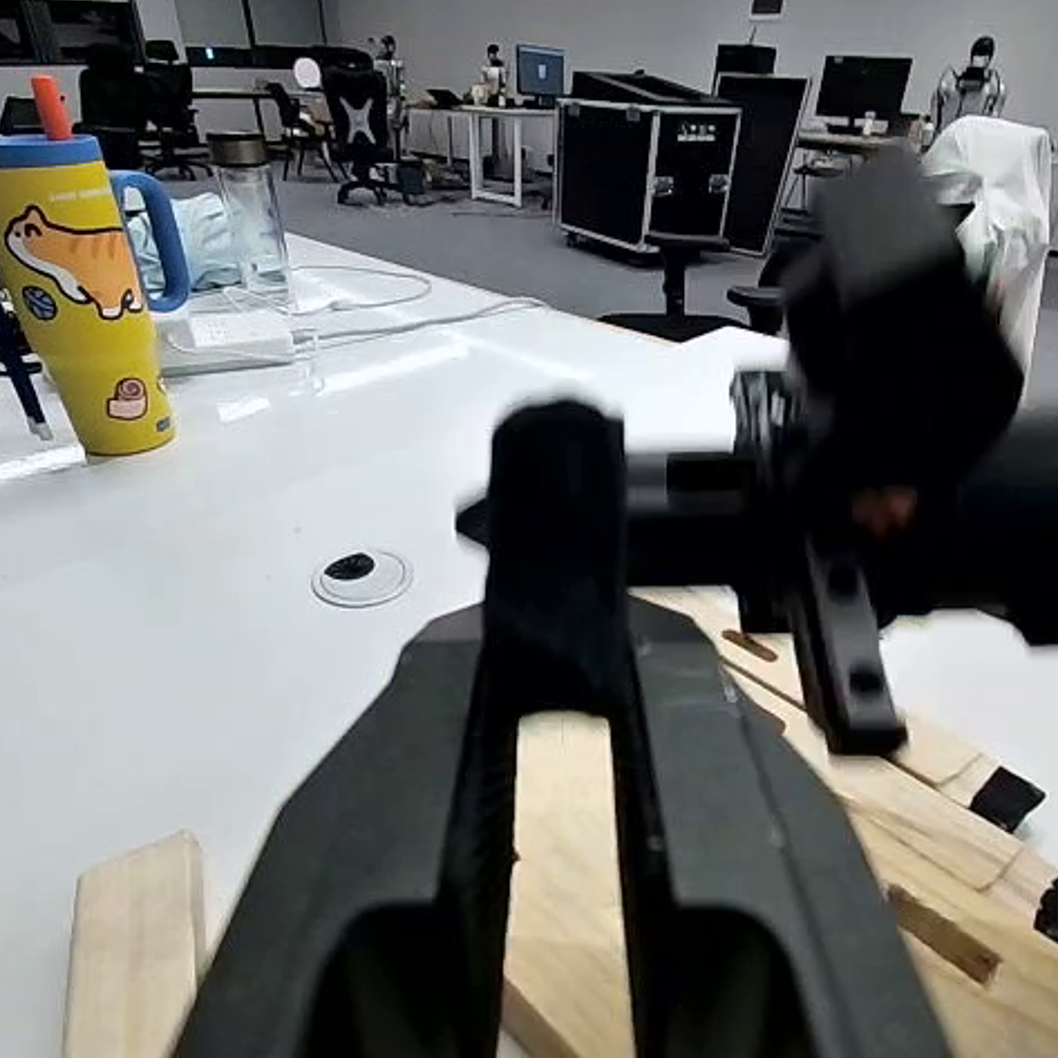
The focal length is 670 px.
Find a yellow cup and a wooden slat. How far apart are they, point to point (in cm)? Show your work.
Yellow cup: at (43, 195), depth: about 42.3 cm
Wooden slat: at (139, 924), depth: about 21.8 cm
Gap across the image: about 39.6 cm
Depth gap = 42.3 - 21.8 = 20.5 cm
Distance = sqrt(gap across the image^2 + depth gap^2) = sqrt(39.6^2 + 20.5^2) = 44.6 cm
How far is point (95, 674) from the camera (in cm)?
33.3
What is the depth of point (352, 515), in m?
0.459
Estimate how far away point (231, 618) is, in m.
0.369
